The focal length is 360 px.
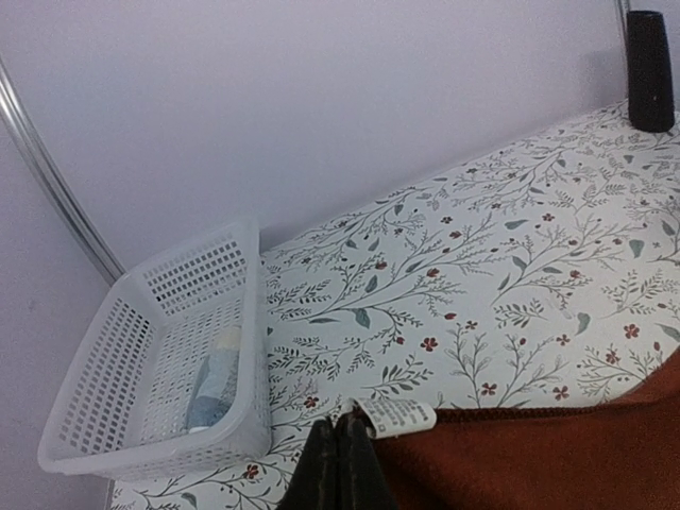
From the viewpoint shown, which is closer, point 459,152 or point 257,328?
point 257,328

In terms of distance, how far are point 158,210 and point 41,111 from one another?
0.28 m

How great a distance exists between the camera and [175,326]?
0.52 m

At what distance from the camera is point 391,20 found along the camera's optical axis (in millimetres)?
490

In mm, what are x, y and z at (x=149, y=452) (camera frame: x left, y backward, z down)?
(136, -211, 147)

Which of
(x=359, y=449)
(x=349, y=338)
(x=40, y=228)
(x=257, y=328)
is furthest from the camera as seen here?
(x=40, y=228)

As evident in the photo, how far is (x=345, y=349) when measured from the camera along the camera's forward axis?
37.2 centimetres

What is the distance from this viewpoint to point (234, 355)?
33.9cm

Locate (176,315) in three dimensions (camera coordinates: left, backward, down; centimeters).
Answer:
(25.4, -53.2, 10.3)

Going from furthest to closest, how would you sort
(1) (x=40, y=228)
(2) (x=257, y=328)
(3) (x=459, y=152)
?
1. (3) (x=459, y=152)
2. (1) (x=40, y=228)
3. (2) (x=257, y=328)

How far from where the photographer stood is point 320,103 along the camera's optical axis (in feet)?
1.77

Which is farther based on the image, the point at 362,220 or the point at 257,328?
the point at 362,220

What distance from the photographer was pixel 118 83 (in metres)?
0.45

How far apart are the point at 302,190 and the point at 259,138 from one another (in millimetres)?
115

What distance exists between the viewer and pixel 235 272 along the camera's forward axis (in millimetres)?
516

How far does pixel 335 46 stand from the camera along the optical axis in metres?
0.50

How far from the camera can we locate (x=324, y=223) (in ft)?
2.01

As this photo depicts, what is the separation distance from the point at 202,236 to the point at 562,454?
1.615 ft

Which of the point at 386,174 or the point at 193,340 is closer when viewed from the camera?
the point at 193,340

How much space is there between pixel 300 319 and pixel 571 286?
31.2 centimetres

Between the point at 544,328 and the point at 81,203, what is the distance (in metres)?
0.70

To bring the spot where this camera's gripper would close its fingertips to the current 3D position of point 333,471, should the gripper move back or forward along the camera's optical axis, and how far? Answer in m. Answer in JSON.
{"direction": "back", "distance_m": 0.022}

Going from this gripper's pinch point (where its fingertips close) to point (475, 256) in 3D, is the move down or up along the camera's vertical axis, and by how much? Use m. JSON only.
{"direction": "up", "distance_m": 0.044}

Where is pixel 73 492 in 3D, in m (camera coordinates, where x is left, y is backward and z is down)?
(0.320, -0.290, 0.295)

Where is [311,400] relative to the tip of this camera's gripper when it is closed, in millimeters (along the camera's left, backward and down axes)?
(25, -238, 94)

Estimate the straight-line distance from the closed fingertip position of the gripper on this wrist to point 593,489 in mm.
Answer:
219

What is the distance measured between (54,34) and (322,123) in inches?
18.80
